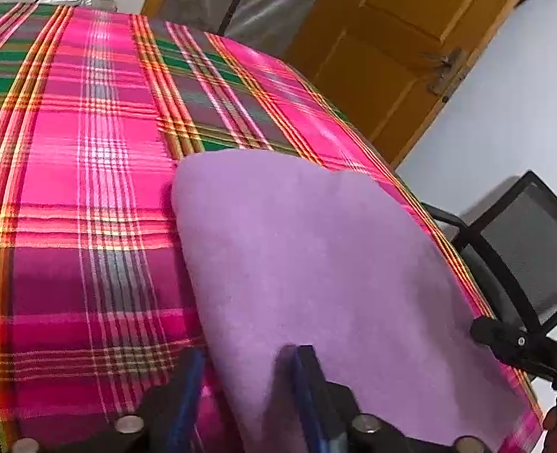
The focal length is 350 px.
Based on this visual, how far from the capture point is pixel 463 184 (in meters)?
1.147

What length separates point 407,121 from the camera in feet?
3.574

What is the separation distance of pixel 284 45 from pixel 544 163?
1.419 m

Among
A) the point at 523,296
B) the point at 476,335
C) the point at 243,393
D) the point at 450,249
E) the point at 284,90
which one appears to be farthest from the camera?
the point at 523,296

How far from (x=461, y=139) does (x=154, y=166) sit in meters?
1.230

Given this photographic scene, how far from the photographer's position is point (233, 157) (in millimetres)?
191

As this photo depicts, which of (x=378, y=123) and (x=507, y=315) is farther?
(x=378, y=123)

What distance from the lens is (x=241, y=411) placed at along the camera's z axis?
0.368 ft

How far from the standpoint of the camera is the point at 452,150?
1180mm

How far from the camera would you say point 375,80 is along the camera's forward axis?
1219 mm

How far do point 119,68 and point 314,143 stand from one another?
0.228m

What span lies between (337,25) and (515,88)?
84.8 cm

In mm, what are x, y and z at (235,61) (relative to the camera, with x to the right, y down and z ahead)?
(-63, -262, 511)

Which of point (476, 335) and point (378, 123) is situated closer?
point (476, 335)

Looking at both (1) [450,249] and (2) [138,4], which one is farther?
(2) [138,4]

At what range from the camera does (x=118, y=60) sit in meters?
0.328

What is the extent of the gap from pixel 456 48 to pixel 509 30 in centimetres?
33.7

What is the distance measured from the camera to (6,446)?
72 mm

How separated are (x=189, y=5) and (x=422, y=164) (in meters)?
1.252

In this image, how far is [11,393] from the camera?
0.086 m

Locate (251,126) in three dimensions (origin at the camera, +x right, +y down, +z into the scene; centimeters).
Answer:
(-2.5, -9.9, 34.0)

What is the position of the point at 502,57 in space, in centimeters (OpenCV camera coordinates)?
(82.4, -63.5, 99.0)

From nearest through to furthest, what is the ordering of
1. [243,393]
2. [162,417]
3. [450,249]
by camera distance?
[162,417]
[243,393]
[450,249]
